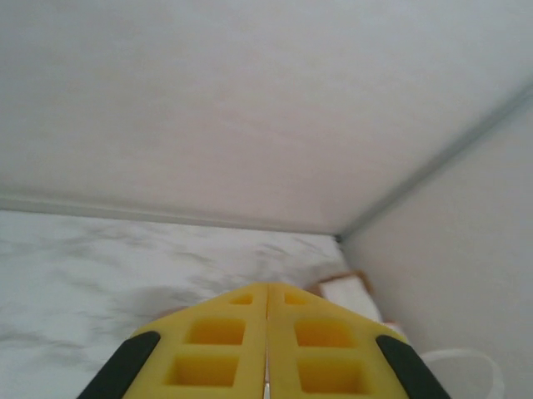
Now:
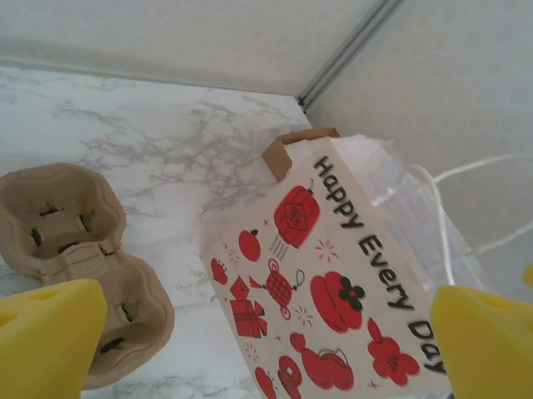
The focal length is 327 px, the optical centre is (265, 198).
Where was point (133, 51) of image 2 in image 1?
[225, 209]
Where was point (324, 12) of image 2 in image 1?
[362, 188]
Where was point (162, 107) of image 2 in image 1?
[238, 249]
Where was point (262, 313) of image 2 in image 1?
out of view
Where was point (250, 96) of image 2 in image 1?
[299, 237]
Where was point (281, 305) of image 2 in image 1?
out of view
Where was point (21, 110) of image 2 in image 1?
[154, 253]
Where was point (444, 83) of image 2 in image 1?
[452, 253]
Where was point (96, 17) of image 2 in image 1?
[209, 194]
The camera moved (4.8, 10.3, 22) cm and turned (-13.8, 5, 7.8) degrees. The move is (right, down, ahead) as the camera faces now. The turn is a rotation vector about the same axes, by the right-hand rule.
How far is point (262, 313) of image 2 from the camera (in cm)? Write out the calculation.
In image 1: out of view, so can't triangulate
Estimated depth ≈ 36.9 cm
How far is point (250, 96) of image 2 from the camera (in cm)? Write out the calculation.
In image 1: (299, 237)
Lens distortion: small
Corrected for the turn = (299, 237) rotated by (13.8, -5, -7.8) degrees = (270, 155)
Disparity in y = 155 − 96 = 59 px
Pixels from centre = 155 − 198 = -43 px
Depth = (focal length × move down − pixels from centre × move ahead) ÷ disparity = (327 × 10.3 − (-43) × 22) ÷ 59 = (3368.1 − (-946)) ÷ 59 = 4314.1 ÷ 59 = 73.1 cm
